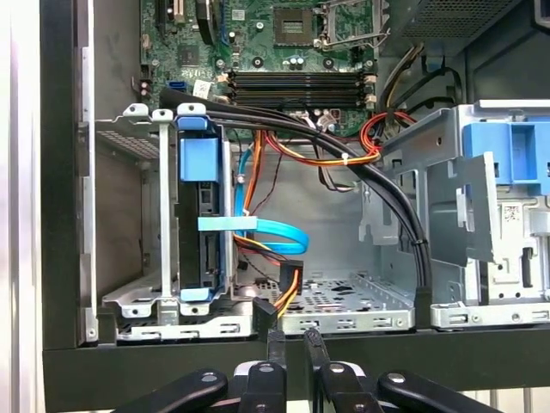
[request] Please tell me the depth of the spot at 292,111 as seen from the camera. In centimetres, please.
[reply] 34.3 centimeters.
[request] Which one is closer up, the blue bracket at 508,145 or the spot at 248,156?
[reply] The blue bracket at 508,145.
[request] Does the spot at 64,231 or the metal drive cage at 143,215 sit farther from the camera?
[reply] The metal drive cage at 143,215.
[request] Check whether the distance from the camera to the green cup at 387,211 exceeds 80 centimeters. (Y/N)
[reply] I don't see a green cup.
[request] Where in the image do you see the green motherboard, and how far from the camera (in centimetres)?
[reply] 258,33, 35.5 centimeters
